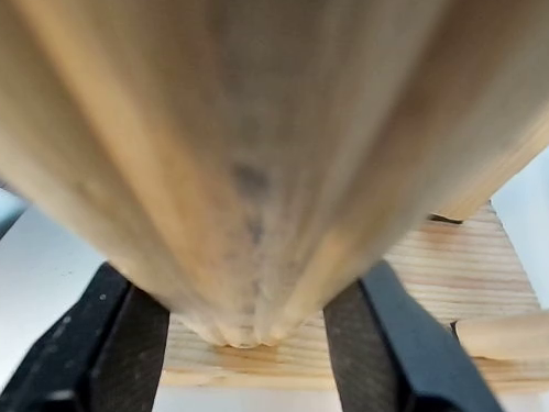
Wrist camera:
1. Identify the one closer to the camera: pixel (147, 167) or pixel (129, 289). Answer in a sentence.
Pixel (147, 167) is in front.
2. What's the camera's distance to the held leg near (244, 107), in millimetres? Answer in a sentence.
I'd estimate 36 millimeters.
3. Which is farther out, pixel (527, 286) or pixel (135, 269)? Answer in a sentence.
Pixel (527, 286) is farther.
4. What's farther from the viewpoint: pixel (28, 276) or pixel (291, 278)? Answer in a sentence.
It's pixel (28, 276).
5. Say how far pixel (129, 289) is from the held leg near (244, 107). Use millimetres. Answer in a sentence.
I'd say 48 millimeters.
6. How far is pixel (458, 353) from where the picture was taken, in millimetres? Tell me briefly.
57 millimeters.
